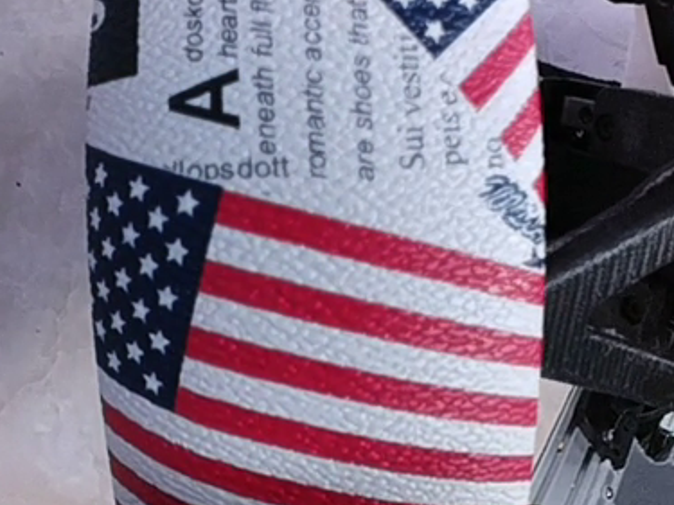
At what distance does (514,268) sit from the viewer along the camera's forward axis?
75 mm

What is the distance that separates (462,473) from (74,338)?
0.244 m

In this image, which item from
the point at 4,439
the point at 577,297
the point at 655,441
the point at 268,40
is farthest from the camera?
the point at 655,441

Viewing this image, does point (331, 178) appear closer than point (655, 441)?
Yes

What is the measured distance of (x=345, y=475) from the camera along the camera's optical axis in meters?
0.073

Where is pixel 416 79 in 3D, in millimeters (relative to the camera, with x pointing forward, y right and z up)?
(71, 9, 20)

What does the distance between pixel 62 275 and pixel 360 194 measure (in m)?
0.253

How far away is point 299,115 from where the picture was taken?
6.9cm

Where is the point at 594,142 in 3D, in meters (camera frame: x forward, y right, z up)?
(0.153, 0.066, 0.028)

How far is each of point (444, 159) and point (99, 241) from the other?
4.3cm

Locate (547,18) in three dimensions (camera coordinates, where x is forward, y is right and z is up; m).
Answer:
(0.626, 0.228, 0.249)

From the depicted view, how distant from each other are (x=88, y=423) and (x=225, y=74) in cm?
23.9

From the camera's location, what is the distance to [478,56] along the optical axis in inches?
2.84

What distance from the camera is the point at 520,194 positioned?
0.075 meters

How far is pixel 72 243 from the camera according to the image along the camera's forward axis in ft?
0.966

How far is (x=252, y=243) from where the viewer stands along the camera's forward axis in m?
0.071

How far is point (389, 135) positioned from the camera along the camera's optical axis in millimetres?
70

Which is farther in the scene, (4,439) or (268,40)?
(4,439)

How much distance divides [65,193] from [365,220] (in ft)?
0.892

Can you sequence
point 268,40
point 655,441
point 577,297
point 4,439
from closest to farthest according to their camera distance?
point 268,40 < point 577,297 < point 4,439 < point 655,441

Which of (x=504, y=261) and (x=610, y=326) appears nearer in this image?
(x=504, y=261)

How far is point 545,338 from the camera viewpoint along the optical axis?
0.304ft
